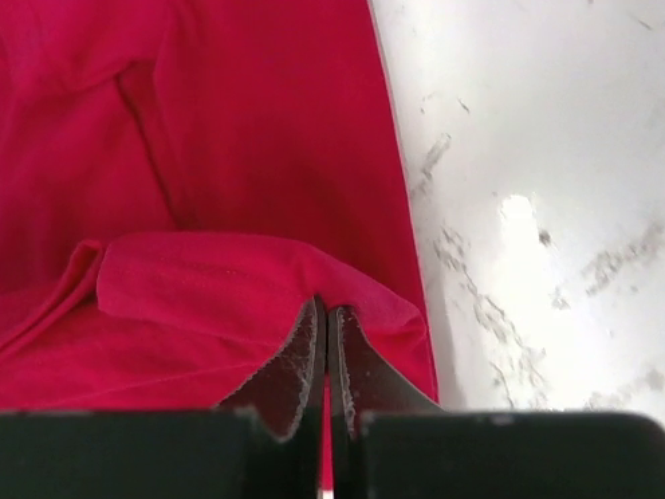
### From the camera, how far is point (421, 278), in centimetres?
Around 22.3 centimetres.

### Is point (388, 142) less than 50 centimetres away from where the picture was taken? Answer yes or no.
Yes.

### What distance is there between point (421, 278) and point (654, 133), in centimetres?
Around 10.7 centimetres.

